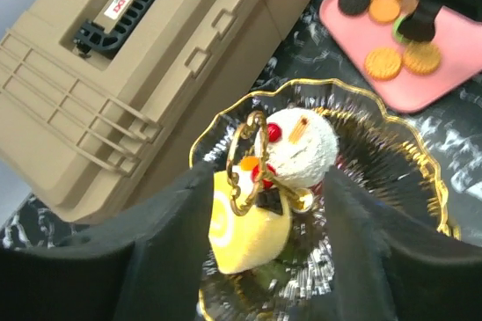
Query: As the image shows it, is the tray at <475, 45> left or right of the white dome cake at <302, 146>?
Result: right
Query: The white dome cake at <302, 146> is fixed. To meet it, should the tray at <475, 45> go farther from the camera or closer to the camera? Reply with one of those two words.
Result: closer
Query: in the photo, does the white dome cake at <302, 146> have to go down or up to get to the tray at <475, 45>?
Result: up
